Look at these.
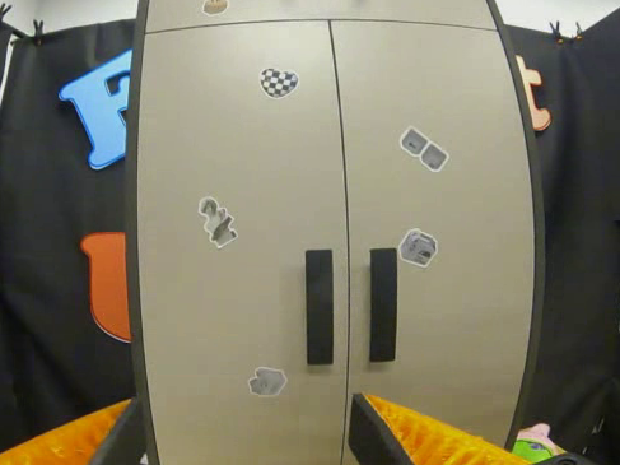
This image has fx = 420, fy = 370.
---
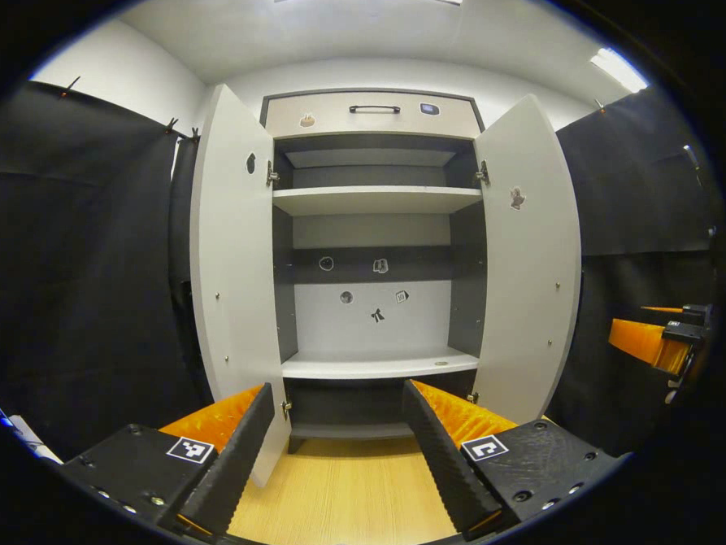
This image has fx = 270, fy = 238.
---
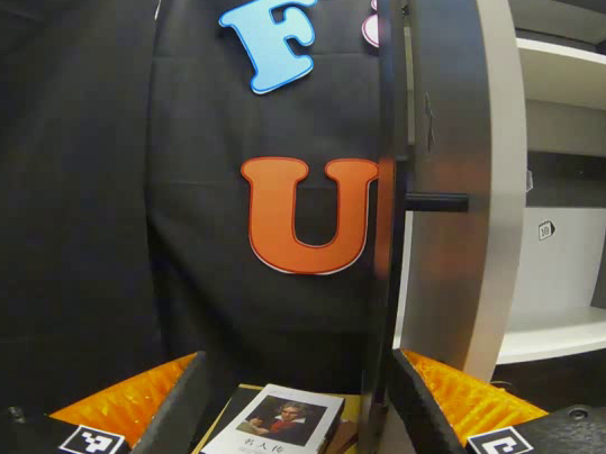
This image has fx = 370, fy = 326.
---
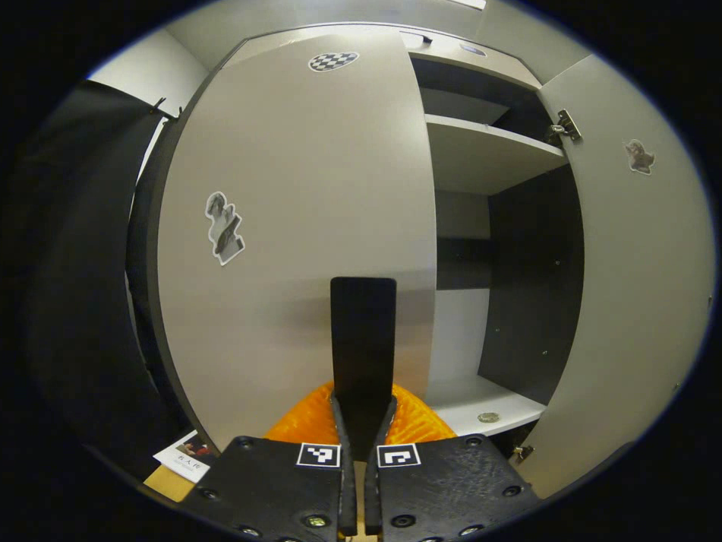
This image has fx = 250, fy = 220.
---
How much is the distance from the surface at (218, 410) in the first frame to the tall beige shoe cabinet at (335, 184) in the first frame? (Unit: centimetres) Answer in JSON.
{"value_cm": 37.2}

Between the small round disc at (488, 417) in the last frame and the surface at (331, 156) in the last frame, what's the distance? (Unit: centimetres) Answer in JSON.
{"value_cm": 43.0}

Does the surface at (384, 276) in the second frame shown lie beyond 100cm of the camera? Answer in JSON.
{"value": false}

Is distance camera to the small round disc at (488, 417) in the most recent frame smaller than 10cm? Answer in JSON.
{"value": false}

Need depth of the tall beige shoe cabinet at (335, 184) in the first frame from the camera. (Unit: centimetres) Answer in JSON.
{"value_cm": 50.3}

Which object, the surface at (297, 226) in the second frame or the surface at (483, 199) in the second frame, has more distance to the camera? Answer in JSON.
{"value": "surface at (297, 226) in the second frame"}

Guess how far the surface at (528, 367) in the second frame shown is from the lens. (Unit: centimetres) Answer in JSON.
{"value_cm": 34.1}

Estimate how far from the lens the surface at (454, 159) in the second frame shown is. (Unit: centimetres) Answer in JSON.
{"value_cm": 62.9}

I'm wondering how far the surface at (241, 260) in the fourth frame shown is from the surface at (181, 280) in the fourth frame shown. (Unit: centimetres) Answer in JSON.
{"value_cm": 6.4}

